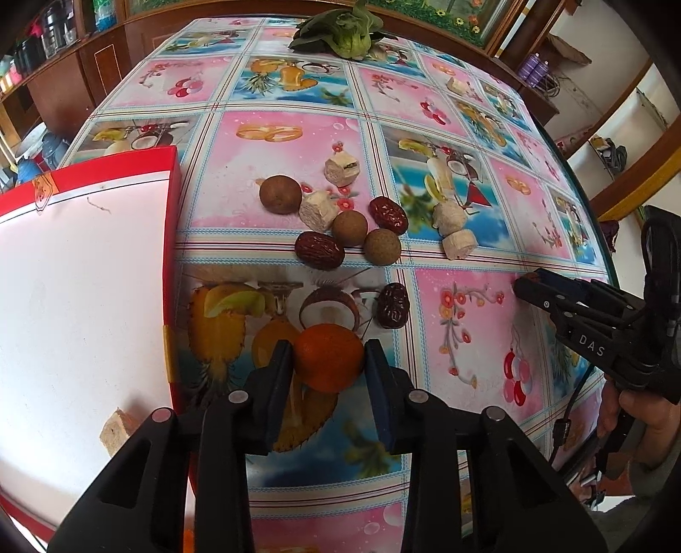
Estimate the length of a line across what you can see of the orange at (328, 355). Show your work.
Actual size ≈ 3.2 cm
Endpoints: (328, 323), (328, 393)
Size in pixels = 393 − 323 = 70 px
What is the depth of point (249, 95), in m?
0.201
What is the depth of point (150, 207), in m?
0.137
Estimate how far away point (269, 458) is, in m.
0.109
